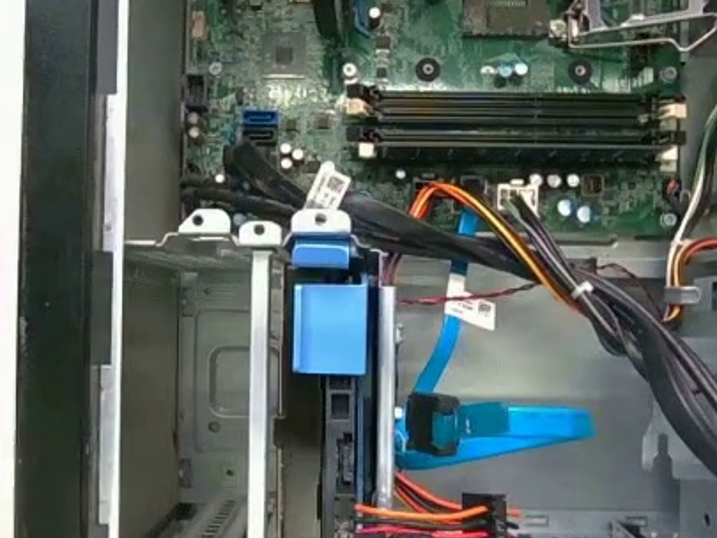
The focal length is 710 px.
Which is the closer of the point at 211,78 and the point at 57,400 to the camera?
the point at 57,400

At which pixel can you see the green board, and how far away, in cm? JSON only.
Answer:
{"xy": [493, 59], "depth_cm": 35.5}

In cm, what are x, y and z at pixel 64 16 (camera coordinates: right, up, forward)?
(-8.1, 7.0, 19.4)

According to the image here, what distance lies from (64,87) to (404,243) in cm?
14.6

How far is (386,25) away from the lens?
0.356 m

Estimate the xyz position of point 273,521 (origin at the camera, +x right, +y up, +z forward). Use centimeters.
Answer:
(-2.6, -7.6, 20.8)

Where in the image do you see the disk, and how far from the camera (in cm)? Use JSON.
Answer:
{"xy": [323, 328], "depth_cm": 20.6}

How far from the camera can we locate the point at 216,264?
30.4 cm

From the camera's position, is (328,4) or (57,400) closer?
(57,400)

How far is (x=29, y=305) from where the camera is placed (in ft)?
0.623

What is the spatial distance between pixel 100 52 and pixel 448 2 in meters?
0.211

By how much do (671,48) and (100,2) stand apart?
276mm

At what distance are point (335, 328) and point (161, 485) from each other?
0.157 m

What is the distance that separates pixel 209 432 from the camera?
1.173ft

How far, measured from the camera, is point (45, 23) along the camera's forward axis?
194 mm

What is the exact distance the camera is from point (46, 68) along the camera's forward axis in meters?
0.193

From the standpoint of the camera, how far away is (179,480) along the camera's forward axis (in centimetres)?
34.9

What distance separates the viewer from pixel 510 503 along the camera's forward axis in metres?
0.359
